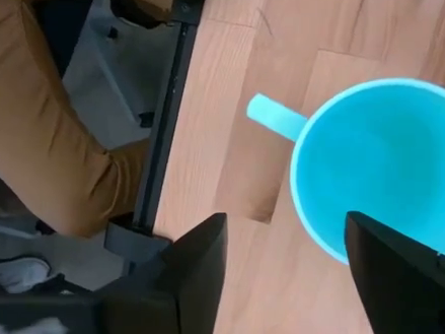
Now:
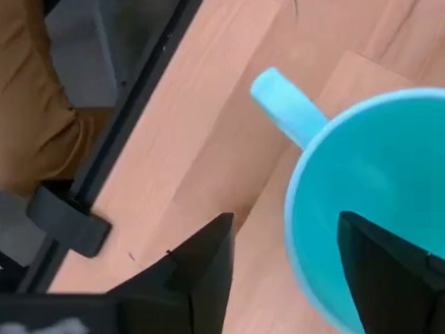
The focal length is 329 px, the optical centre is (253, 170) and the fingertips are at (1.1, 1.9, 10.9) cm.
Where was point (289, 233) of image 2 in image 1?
[302, 217]
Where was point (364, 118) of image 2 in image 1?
[337, 110]
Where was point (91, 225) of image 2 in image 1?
[157, 244]
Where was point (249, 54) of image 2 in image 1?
[242, 78]
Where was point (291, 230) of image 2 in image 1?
[303, 214]
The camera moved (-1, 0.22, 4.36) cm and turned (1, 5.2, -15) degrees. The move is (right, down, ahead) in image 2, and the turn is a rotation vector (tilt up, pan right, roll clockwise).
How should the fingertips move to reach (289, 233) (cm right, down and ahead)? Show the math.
Same point in image 1: (302, 217)
Lens distortion: small
With the camera's turn undone = (302, 217) rotated by (-1, -5.2, 15) degrees = (258, 230)
Disparity in x = 258 - 289 = -31 px
Pixels from centre = 258 - 253 = 5 px
Depth = (focal length · move right - pixels from centre · move ahead) / disparity = (329 · (-1) - 5 · 4.36) / (-31) = (-329 - 21.8) / (-31) = -350.8 / (-31) = 11.3 cm
Right of the camera = (x - centre x) · depth / focal length = (289 - 253) · 11.3 / 329 = 1.2 cm
Down from the camera = (y - centre y) · depth / focal length = (233 - 170) · 11.3 / 329 = 2.2 cm
From the fingertips = (right, down, depth) - fingertips = (1.2, 2.2, 11.3) - (1.1, 1.9, 10.9) = (0.1, 0.3, 0.4) cm
Between the fingers? yes
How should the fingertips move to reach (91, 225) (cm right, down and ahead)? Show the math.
Same point in image 1: (157, 244)
Lens distortion: small, but the parallax is too slight for a reliable depth
Depth ≈ 20.9 cm
Right of the camera = (x - centre x) · depth / focal length = (91 - 253) · 20.9 / 329 = -10.3 cm
Down from the camera = (y - centre y) · depth / focal length = (225 - 170) · 20.9 / 329 = 3.5 cm
From the fingertips = (right, down, depth) - fingertips = (-10.3, 3.5, 20.9) - (1.1, 1.9, 10.9) = (-11.4, 1.6, 10.0) cm
Between the fingers? no
